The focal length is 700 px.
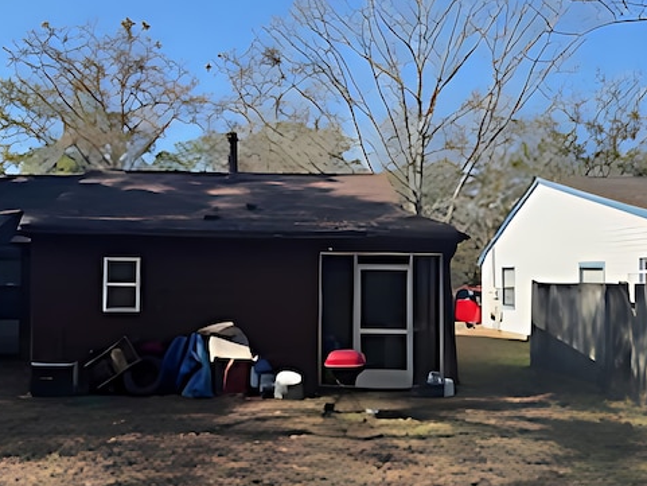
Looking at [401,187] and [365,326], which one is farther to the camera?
[401,187]

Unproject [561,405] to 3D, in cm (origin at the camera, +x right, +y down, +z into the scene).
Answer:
(333, 228, 982)

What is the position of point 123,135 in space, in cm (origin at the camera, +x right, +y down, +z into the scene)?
(-1048, -563, 3623)

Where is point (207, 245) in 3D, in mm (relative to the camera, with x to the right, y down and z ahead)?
(-1816, 42, 10883)

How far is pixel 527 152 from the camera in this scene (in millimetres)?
34636

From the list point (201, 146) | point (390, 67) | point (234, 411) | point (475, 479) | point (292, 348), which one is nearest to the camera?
point (475, 479)

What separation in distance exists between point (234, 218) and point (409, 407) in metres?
4.18

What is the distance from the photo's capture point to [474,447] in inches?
290

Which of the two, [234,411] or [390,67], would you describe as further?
[390,67]

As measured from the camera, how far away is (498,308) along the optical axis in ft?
75.5

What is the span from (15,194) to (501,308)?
1495cm

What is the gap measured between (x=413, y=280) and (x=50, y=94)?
30.2m

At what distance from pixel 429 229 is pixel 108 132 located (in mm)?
28672

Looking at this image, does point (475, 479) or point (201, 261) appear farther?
point (201, 261)

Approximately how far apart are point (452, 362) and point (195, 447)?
516 cm

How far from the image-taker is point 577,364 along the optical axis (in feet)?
39.5

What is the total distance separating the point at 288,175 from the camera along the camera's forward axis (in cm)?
1600

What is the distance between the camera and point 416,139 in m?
26.2

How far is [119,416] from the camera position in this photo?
28.3 feet

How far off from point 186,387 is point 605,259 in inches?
446

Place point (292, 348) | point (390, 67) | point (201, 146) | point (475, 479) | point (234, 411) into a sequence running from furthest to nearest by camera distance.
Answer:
point (201, 146) > point (390, 67) > point (292, 348) > point (234, 411) > point (475, 479)

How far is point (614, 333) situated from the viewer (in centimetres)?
1046

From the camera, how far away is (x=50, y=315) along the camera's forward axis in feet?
34.0
